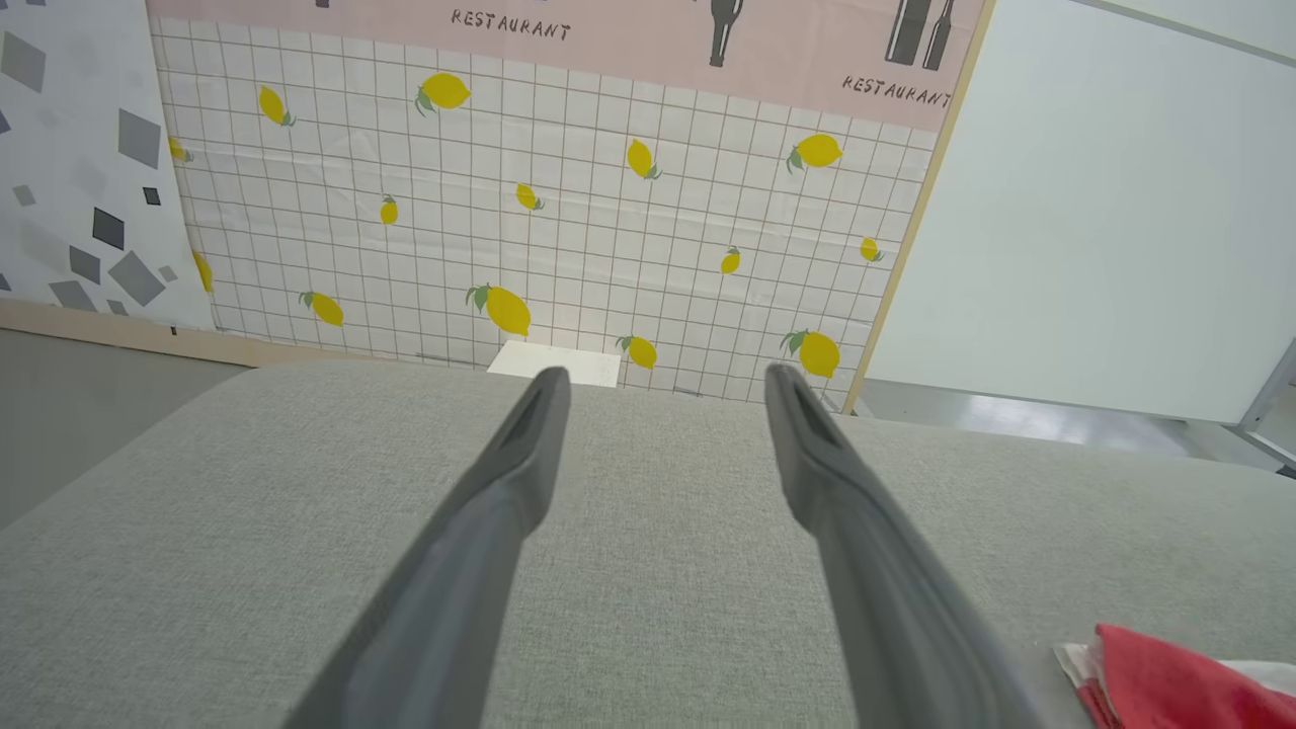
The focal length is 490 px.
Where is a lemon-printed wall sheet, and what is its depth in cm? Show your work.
Pixel: (479, 198)
Edges: (176, 163), (888, 277)
Size in pixels = sqrt((888 - 176)^2 + (277 - 163)^2) = 721 px
Real size: about 123.5 cm
Depth = focal length * real size / size in pixels = 490 * 123.5 / 721 = 83.9 cm
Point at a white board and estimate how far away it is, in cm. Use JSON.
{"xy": [1096, 292], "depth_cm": 106.4}
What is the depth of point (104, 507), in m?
0.252
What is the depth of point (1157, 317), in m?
1.086
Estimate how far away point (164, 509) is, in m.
0.253
